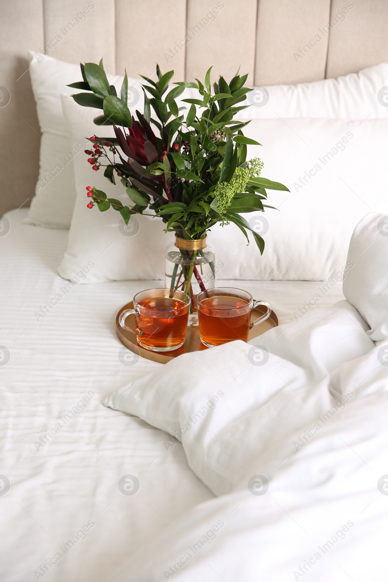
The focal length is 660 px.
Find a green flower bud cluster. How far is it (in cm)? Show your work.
Location: (236, 184)
Edge pixels: (217, 209), (259, 158)
Apparent span = √((259 - 217)² + (209 - 158)²) = 66 px
True span ≈ 9.8 cm
Distance = focal length · true span / apparent span = 660 · 9.8 / 66 = 98.0 cm
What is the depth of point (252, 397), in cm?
83.3
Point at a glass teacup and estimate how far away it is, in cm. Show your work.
Location: (227, 315)
Edge pixels: (199, 323), (269, 304)
Apparent span = √((269 - 199)² + (323 - 304)²) = 73 px
True span ≈ 11.2 cm
Distance = focal length · true span / apparent span = 660 · 11.2 / 73 = 101.3 cm
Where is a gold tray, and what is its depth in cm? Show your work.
Location: (190, 336)
Edge pixels: (121, 342), (277, 324)
Apparent span = √((277 - 121)² + (342 - 324)²) = 157 px
True span ≈ 25.4 cm
Distance = focal length · true span / apparent span = 660 · 25.4 / 157 = 106.8 cm
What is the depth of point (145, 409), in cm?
87.9
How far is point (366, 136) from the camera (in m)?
1.243
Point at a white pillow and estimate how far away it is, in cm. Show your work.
Location: (107, 224)
Edge pixels: (65, 95), (128, 278)
Apparent span = √((128 - 65)² + (278 - 95)²) = 194 px
True span ≈ 36.7 cm
Distance = focal length · true span / apparent span = 660 · 36.7 / 194 = 124.9 cm
